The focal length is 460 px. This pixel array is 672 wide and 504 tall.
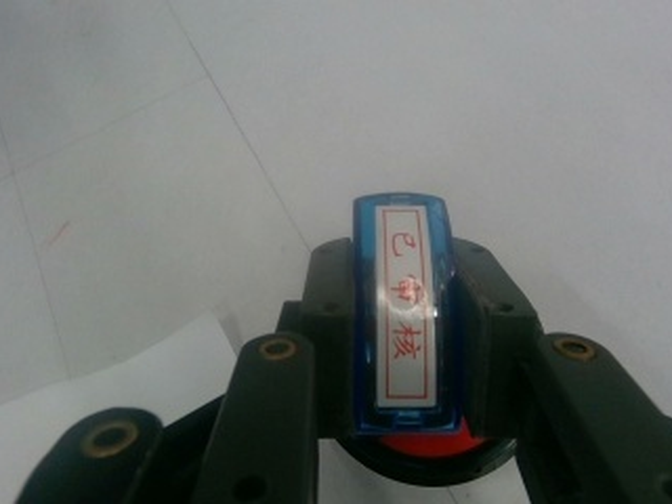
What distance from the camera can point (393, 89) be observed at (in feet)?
0.606

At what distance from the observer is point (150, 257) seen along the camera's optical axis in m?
0.171

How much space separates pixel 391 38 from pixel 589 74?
0.267 ft

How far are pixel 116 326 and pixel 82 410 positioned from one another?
0.093 feet

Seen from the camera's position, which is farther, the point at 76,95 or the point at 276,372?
the point at 76,95

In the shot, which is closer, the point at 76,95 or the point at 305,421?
the point at 305,421

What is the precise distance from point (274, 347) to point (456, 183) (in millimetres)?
114

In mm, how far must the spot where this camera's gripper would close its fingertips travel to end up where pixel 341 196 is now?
65

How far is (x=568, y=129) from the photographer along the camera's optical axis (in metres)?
0.166

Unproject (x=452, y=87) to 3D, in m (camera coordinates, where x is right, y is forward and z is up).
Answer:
(0.047, 0.181, 0.066)

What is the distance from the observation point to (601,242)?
0.148 m

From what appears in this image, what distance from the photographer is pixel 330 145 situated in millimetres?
178

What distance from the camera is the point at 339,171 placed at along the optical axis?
0.570ft

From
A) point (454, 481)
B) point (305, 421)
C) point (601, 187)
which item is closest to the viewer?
point (305, 421)

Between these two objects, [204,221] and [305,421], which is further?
[204,221]

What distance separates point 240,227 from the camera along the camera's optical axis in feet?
0.559

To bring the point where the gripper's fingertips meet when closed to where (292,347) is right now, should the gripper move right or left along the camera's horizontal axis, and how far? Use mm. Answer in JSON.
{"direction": "left", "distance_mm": 20}

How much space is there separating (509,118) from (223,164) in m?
0.112

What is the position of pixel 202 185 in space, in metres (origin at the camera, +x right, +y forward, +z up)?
(-0.052, 0.180, 0.026)

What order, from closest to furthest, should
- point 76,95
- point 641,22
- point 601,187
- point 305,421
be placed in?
point 305,421
point 601,187
point 641,22
point 76,95

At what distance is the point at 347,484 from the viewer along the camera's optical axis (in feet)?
0.433

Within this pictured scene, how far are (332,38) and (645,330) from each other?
165mm

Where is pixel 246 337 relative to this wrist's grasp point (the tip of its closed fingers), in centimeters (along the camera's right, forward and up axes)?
(-4.3, 4.2, -2.2)

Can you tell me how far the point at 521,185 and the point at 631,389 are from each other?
11.3 centimetres

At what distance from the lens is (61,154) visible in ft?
0.646

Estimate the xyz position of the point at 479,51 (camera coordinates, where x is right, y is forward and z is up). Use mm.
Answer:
(60, 186, 83)

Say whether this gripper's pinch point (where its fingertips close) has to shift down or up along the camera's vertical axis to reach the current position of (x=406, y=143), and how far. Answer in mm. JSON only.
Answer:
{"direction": "up", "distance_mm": 48}
